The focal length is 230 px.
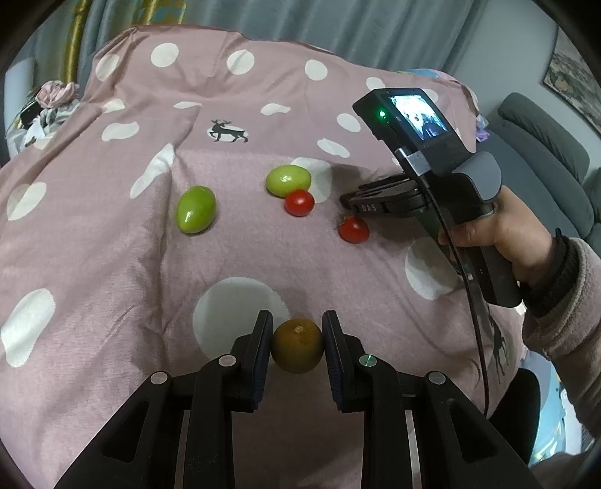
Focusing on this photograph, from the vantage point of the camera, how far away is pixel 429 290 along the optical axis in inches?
8.44

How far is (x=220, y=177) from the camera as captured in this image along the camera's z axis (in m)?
0.227

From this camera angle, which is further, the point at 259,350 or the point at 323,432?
the point at 323,432

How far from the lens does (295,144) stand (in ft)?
1.190

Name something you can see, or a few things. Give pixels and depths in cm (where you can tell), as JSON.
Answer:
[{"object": "pink spotted cloth", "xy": [112, 263], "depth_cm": 11.4}, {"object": "round brownish-orange fruit", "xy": [296, 350], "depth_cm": 10.0}, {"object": "grey sofa", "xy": [544, 150]}]

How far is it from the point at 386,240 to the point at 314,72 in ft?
1.721

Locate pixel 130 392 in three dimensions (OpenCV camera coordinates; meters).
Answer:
(-0.078, 0.063, 0.071)

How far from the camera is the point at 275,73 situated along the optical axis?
43.8 cm

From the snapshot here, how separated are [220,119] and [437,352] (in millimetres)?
477

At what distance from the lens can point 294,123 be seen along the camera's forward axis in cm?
42.9

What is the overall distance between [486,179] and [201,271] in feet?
0.691

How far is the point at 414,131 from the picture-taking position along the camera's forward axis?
0.431ft

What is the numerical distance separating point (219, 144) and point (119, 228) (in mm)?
203

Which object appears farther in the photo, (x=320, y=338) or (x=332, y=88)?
(x=332, y=88)

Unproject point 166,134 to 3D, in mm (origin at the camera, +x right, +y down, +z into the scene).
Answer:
(-195, -180, 266)

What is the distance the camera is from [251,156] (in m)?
0.241

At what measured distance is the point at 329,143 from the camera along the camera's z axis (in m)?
0.415

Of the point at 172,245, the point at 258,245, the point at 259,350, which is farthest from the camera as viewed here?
the point at 258,245
